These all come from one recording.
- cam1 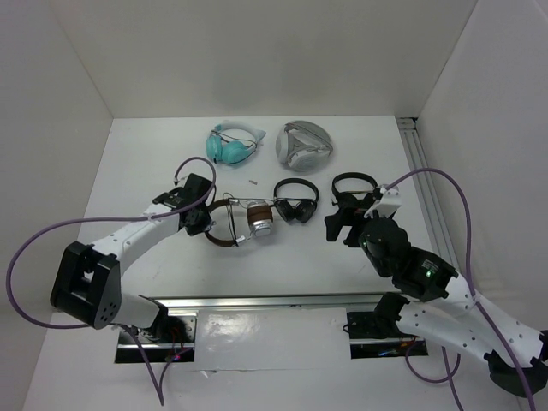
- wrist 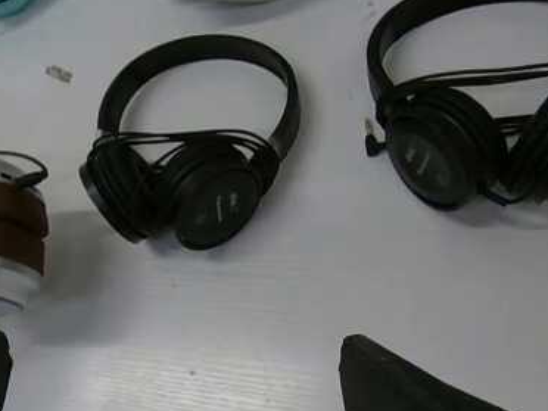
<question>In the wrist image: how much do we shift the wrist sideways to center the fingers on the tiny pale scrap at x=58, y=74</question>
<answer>11.4 centimetres to the left.</answer>
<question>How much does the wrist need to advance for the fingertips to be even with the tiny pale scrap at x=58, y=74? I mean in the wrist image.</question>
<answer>37.0 centimetres.</answer>
